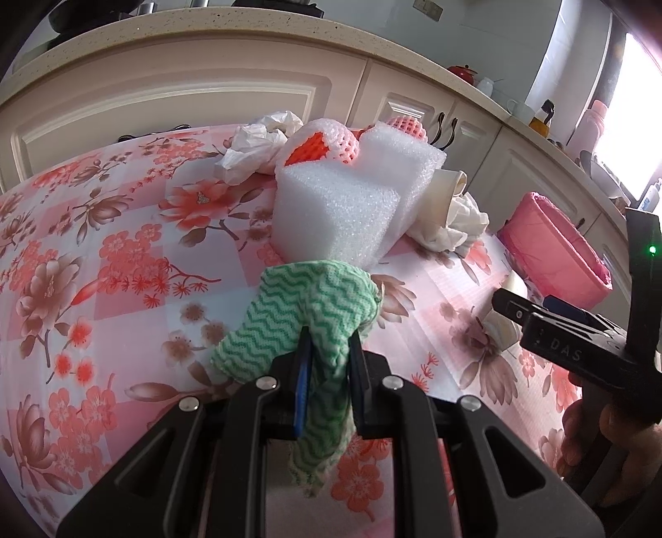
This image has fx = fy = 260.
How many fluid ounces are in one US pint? There are 16 fluid ounces in one US pint.
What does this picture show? A black gripper holds a green and white wavy-patterned cloth over a flower-print tablecloth, with white foam blocks, netted round items and crumpled white material behind it in a kitchen.
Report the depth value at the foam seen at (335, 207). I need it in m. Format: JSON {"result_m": 0.128}
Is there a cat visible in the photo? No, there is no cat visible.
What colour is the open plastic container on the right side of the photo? The container is pink.
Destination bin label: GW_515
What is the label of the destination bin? The destination bin label is GW_515.
